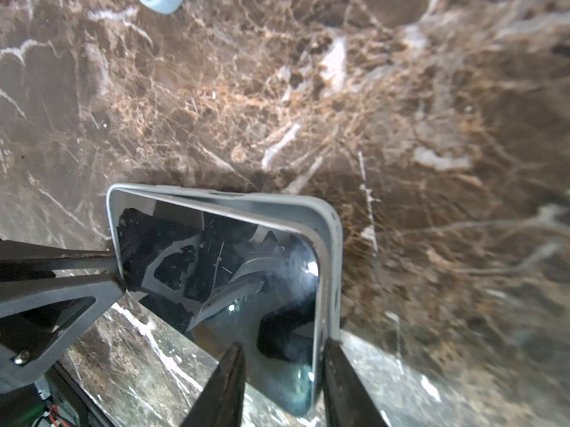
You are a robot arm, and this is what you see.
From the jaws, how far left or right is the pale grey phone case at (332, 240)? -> Right by 1.9 cm
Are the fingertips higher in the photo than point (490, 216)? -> No
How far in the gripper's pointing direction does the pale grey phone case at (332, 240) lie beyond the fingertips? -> 1.5 cm
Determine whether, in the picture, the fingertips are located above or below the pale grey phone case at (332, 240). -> Below
